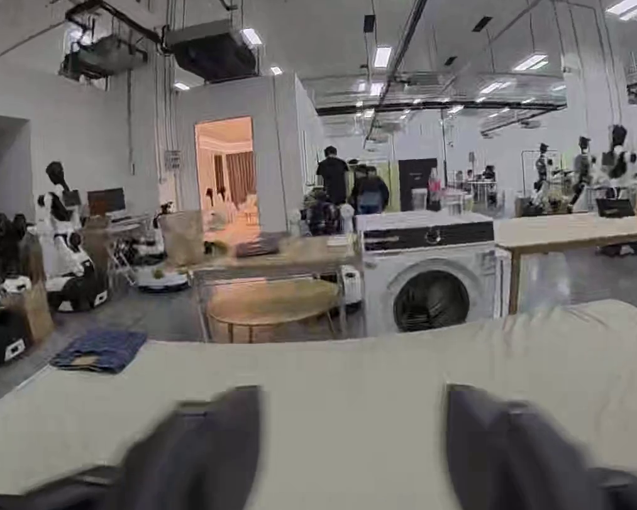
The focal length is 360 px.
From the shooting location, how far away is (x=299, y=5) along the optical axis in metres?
6.559

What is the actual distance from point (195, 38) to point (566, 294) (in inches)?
218.92

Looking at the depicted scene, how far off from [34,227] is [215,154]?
4168 millimetres

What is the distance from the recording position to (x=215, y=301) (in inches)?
79.33

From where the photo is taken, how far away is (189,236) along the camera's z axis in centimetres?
159.1

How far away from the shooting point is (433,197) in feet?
5.974

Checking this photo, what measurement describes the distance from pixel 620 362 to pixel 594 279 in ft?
9.180

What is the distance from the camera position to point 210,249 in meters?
1.845

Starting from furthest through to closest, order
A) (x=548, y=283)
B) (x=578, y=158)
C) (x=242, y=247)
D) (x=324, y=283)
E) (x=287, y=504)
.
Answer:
(x=578, y=158), (x=548, y=283), (x=324, y=283), (x=242, y=247), (x=287, y=504)

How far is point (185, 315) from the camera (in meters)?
3.027

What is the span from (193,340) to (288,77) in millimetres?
5108

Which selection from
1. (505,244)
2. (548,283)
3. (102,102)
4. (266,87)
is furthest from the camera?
(266,87)

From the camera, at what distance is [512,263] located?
1.450m

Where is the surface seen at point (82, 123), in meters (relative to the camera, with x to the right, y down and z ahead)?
(-3.677, -1.938, 4.529)

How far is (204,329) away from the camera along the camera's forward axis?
189.5cm

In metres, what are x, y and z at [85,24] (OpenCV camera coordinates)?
(-3.408, -3.170, 3.688)

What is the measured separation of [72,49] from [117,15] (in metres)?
1.452

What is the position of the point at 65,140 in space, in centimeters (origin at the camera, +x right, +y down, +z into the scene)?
(-371.6, -157.5, 421.0)

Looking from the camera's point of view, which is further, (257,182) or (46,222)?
(257,182)

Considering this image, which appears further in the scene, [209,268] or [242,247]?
[242,247]

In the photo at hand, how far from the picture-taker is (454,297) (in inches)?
60.72

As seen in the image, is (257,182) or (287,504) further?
(257,182)

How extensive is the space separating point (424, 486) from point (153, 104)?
6419 millimetres
